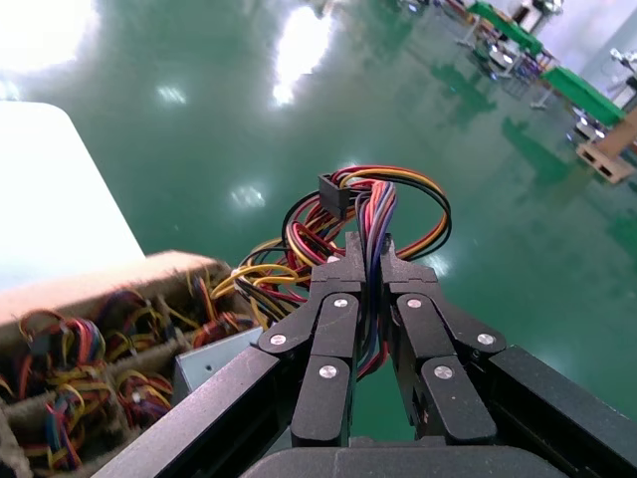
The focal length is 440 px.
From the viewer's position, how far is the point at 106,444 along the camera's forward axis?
45.4 cm

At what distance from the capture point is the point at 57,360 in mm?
441

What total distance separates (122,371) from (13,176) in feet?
1.898

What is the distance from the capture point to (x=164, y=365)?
50.9cm

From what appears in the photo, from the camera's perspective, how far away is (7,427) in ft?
1.295

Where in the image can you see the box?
(215, 359)

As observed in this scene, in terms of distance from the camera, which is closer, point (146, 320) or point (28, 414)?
point (28, 414)

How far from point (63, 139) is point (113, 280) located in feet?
1.892

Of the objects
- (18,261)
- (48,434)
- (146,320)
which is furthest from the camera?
(18,261)

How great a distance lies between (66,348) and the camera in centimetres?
44.7

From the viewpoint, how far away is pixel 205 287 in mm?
549

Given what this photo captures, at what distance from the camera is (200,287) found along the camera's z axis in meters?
0.546

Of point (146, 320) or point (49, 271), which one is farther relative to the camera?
point (49, 271)

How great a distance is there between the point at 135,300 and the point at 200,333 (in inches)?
3.26

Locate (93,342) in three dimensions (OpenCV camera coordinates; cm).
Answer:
(-22.2, 10.2, 43.7)

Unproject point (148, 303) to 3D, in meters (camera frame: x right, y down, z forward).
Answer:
(-0.202, 0.077, 0.526)

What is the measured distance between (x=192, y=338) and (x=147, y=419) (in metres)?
0.104

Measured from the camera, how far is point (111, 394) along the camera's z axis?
44.5 cm
